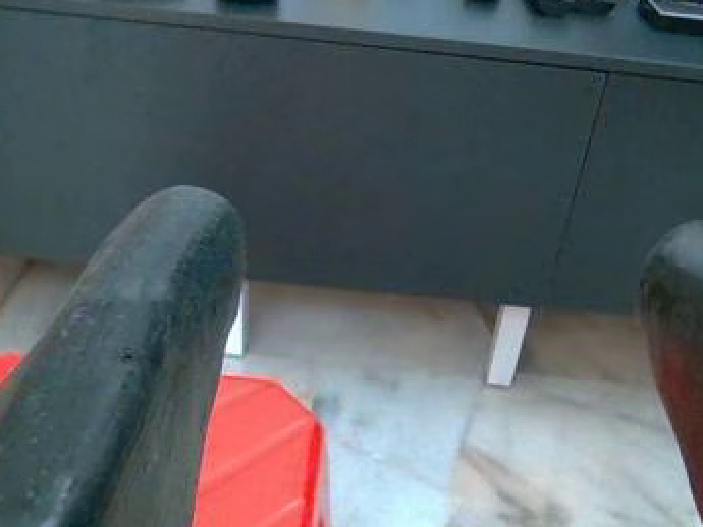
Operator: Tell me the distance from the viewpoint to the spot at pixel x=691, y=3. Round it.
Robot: 0.95 m.
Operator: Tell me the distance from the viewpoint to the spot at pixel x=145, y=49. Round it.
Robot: 0.86 m.
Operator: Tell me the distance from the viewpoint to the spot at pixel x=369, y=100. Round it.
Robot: 0.88 m.
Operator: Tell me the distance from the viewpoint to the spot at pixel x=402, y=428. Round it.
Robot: 1.14 m.
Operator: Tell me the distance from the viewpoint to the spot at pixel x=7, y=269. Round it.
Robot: 1.25 m.
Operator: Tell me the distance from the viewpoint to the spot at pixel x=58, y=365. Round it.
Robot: 0.07 m.
